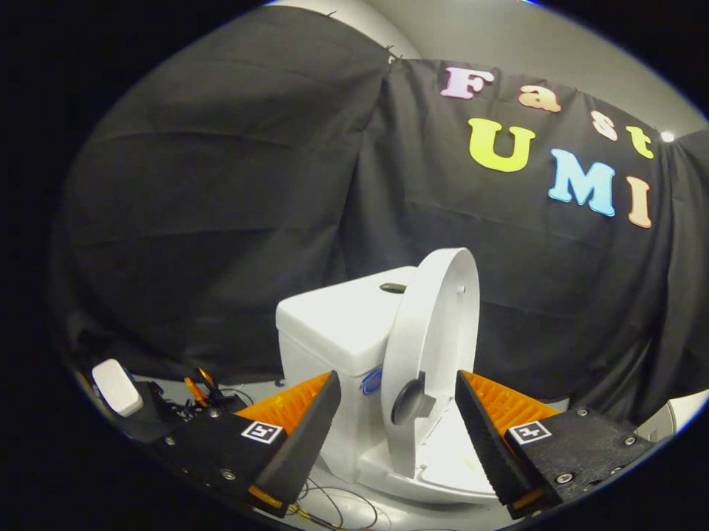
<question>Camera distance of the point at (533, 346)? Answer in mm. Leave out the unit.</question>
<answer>785</answer>
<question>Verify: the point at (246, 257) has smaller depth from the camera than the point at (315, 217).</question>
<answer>yes</answer>
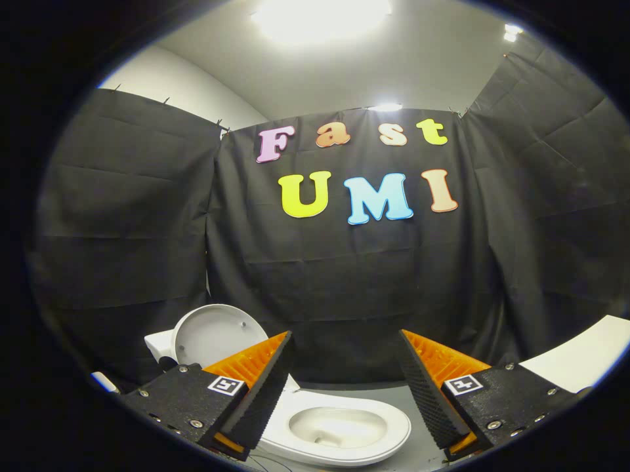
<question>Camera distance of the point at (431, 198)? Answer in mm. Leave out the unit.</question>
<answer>1052</answer>
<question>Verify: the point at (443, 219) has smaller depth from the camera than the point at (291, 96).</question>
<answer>yes</answer>
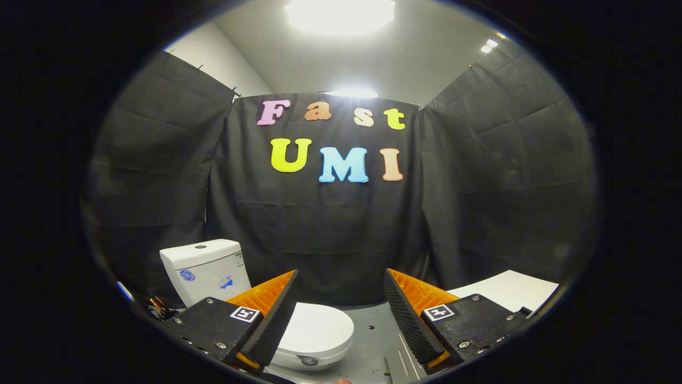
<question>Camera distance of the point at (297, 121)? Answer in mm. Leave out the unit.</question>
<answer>1370</answer>
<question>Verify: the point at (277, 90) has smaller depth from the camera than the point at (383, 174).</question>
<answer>no</answer>
